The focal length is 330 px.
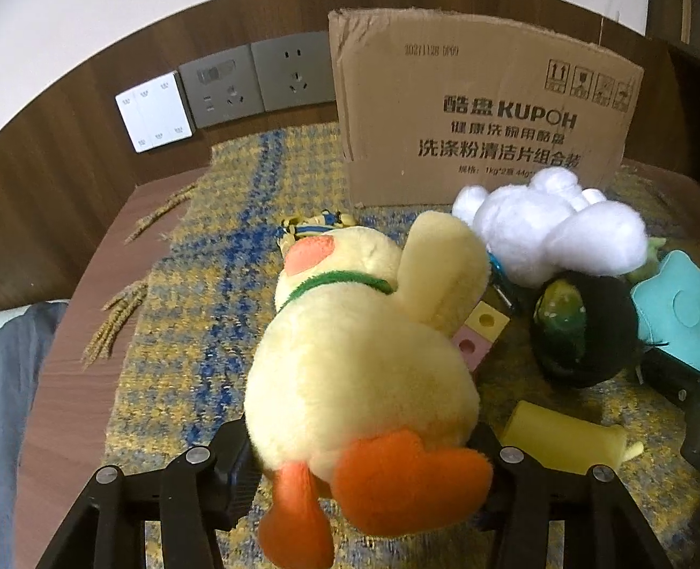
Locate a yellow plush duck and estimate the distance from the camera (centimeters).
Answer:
(358, 352), 7.4 centimeters

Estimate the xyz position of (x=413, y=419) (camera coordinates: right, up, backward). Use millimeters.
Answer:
(14, -30, -69)

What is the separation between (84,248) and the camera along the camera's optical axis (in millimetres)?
454

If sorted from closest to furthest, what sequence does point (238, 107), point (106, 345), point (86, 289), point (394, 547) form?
1. point (394, 547)
2. point (106, 345)
3. point (86, 289)
4. point (238, 107)

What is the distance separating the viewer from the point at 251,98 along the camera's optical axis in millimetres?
316

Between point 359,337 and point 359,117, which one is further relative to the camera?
point 359,117

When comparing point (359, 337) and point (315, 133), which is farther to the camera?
point (315, 133)

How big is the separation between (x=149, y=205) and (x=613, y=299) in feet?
1.436

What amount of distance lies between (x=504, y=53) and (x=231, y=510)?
249 millimetres

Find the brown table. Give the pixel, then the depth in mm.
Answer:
(74,374), 193 mm

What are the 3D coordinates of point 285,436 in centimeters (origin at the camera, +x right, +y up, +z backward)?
(-1.5, -3.6, -7.1)

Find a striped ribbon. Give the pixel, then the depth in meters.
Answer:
(315, 223), 0.222 meters

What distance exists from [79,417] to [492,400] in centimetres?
27.8

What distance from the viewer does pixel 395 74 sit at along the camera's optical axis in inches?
6.80

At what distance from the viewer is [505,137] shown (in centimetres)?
20.0

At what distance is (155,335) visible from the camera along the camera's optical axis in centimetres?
19.5

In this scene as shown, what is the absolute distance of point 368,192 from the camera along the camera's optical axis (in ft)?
0.804

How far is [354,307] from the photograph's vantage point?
8.5 cm

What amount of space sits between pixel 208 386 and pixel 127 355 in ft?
0.249

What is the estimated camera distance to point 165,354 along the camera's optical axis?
0.608 ft

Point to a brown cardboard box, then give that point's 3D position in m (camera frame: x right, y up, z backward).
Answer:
(481,111), at (0.087, 0.117, -0.186)
